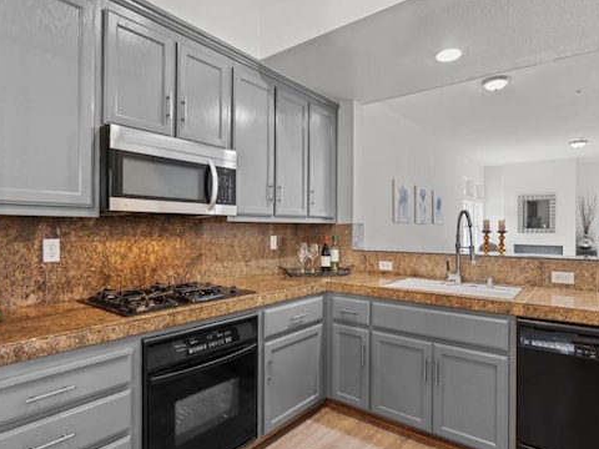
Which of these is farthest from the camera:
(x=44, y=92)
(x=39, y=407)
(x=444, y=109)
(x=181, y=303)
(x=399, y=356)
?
(x=444, y=109)

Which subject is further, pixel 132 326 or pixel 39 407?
pixel 132 326

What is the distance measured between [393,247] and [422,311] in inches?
79.4

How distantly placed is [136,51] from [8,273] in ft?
3.87

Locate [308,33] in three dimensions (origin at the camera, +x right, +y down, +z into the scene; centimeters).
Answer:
(5, -108, 220)

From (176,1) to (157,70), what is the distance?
0.40 meters

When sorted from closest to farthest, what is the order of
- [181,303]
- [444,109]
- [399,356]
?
[181,303]
[399,356]
[444,109]

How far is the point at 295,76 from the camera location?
279 cm

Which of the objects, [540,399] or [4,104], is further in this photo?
[540,399]

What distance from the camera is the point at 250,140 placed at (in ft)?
8.34

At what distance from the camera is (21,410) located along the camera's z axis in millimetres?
1318

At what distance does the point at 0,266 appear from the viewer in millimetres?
1751

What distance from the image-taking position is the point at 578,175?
736 centimetres

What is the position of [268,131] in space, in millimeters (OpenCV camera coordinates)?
(-209, -642, 2698)

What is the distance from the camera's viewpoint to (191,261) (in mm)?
2548

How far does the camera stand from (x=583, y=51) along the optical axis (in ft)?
7.66

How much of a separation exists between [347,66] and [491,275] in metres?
1.74

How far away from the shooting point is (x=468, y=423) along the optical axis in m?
2.15

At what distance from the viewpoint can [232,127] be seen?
2.40 m

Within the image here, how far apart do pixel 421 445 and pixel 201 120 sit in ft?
7.51

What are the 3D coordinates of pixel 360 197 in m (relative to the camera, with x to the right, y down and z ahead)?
(0.52, -0.23, 3.35)

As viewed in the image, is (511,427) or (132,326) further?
(511,427)

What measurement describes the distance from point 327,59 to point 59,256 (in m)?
1.88
